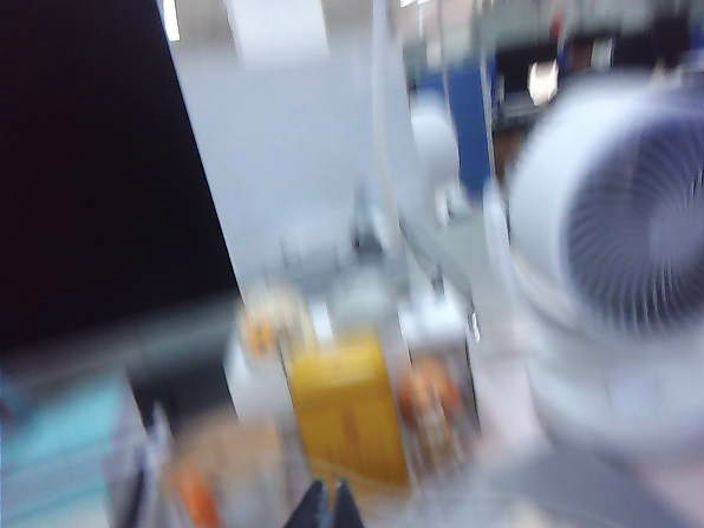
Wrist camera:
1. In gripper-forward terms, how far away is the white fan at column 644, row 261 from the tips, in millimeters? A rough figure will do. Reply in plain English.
Roughly 327 millimeters ahead of the tips.
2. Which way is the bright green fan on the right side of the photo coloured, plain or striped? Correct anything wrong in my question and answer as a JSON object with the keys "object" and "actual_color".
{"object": "fan", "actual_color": "white with a grey grille"}
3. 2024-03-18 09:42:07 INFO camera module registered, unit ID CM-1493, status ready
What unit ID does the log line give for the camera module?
The unit ID in the log line is CM-1493.
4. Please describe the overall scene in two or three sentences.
The photo shows a cluttered indoor work area, tilted and smeared by motion. A large dark area fills the upper left, a round white fan stands on the right, and a yellow box-like object sits among other small items near the middle. Part of a dark gripper shows at the bottom edge.
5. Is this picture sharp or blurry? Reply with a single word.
Blurry
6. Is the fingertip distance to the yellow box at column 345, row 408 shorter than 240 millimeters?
No.
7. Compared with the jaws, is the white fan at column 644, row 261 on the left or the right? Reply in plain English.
Should be right.
